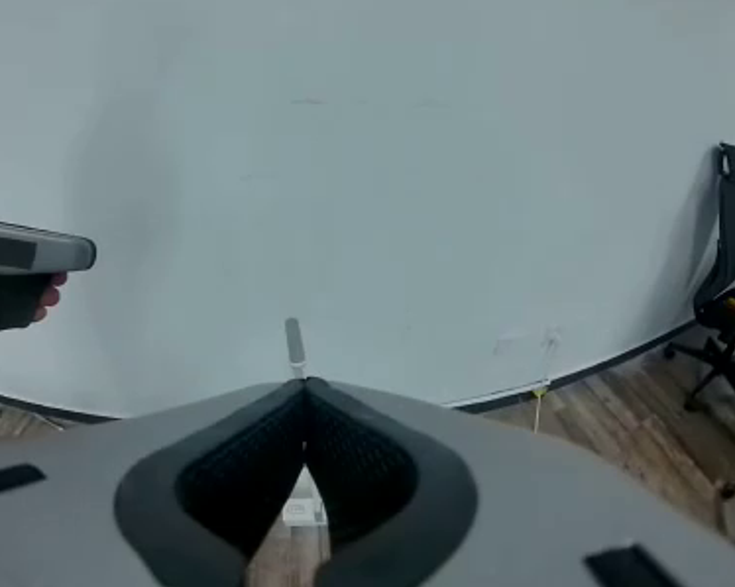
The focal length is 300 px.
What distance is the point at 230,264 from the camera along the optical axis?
2.424ft

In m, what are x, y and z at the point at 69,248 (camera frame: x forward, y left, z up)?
(0.147, 0.208, 0.023)

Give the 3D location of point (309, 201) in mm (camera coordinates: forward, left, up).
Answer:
(695, 139, 225)

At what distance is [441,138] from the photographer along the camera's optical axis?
0.675 metres

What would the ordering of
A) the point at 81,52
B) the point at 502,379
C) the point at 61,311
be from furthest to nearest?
1. the point at 502,379
2. the point at 61,311
3. the point at 81,52

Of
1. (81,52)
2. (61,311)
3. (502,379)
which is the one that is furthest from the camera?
(502,379)

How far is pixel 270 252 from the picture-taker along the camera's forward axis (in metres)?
0.744

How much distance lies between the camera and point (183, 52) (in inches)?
17.51

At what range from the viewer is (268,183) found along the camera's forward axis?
65.2cm

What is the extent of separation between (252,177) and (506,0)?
0.798 metres

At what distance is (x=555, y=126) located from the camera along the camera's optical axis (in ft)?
2.326

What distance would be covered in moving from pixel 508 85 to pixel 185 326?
113.5 centimetres

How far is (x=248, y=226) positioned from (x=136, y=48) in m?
0.531

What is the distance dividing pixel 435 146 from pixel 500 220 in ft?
0.973

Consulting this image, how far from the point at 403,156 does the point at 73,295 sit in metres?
1.085

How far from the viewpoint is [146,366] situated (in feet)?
2.834

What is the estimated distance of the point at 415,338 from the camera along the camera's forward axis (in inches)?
38.68

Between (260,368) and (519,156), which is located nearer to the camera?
(519,156)

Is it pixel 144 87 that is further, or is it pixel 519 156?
pixel 519 156

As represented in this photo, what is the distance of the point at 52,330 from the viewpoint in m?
0.728

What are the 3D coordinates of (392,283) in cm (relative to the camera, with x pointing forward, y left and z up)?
(86.1, -7.0, 2.7)

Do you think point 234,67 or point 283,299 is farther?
point 283,299

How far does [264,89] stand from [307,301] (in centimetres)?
56.8
